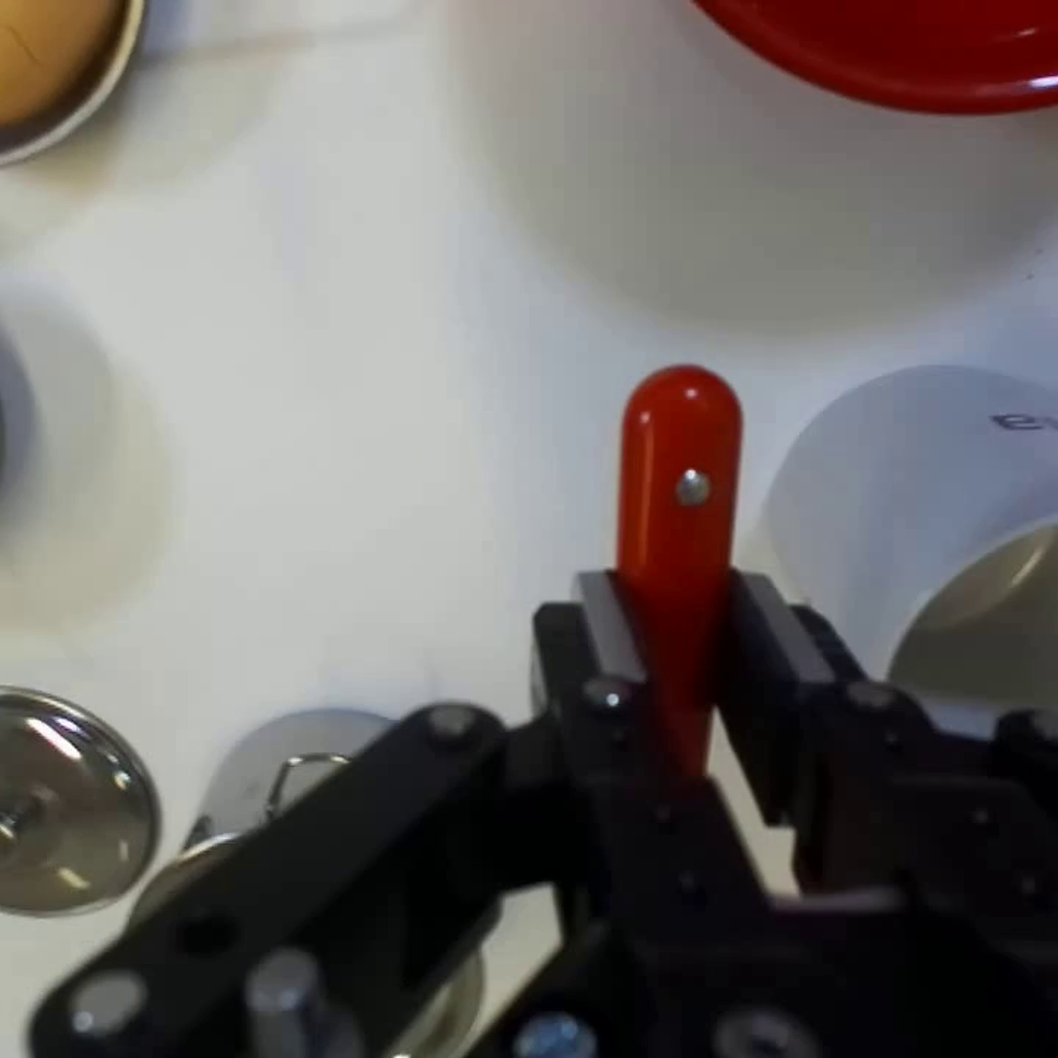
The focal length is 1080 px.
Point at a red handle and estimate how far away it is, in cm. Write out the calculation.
Pixel: (682, 428)
Endpoints: (617, 566), (730, 572)
Size in the image = √((730 − 617)² + (572 − 566)²) = 113 px
True size ≈ 1.7 cm
Distance from the camera = focal length × true size / size in the image = 1080 × 1.7 / 113 = 16.2 cm
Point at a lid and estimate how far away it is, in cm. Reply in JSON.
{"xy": [16, 783], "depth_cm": 35.8}
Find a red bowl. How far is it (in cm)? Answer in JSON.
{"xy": [944, 56], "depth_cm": 22.0}
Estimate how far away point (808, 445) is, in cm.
28.7
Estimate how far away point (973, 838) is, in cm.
9.7
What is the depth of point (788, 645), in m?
0.144
